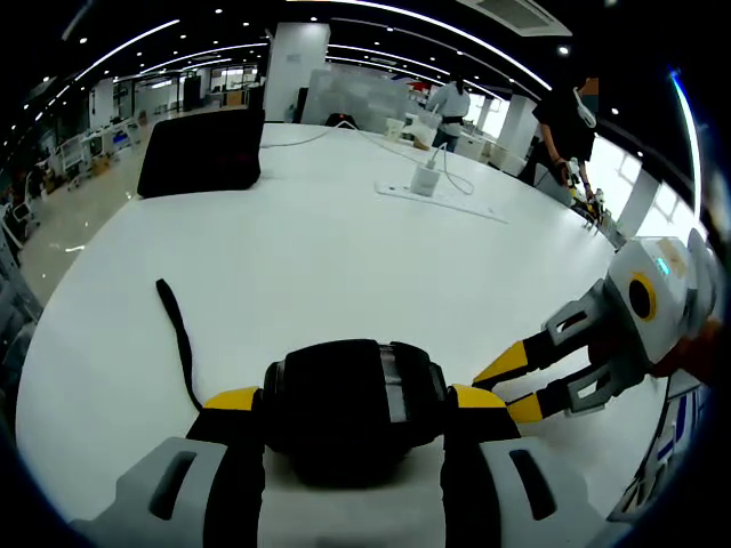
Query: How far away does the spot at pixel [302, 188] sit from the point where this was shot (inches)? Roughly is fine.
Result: The camera is 15 inches from the spot at pixel [302, 188].
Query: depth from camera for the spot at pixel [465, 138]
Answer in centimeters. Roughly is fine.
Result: It's roughly 300 centimeters from the lens.
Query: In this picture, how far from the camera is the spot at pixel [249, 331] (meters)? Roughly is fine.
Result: It's 0.18 meters away.
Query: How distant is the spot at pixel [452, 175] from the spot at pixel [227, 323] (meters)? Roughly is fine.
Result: Somewhere around 0.68 meters.
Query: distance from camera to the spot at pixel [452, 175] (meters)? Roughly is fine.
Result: The camera is 0.63 meters from the spot at pixel [452, 175].
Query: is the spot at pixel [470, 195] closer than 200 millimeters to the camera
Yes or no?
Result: No
